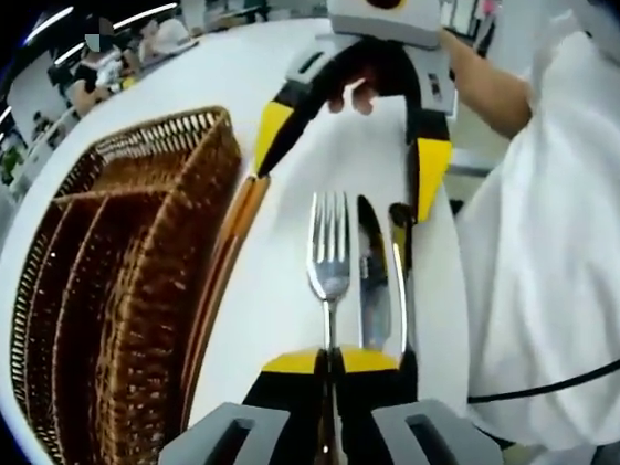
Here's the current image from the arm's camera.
- Any idea how far the knife at pixel column 372, row 273 is from the fork at pixel column 328, row 262 (mm)?
- Just about 29 mm.
- What's the distance to the knife at pixel column 372, row 273 from the camera position (mm)?
- Approximately 142 mm.
- Is it the case that the wicker cutlery basket at pixel column 130, row 308 is closer to the camera than the spoon at pixel column 399, row 266? True or false?
- true
- The fork at pixel column 328, row 262 is less than 81 mm from camera, true? True or false?
- false
- Say the depth of the white table at pixel column 274, row 297. Answer in mm.
- Around 136 mm.
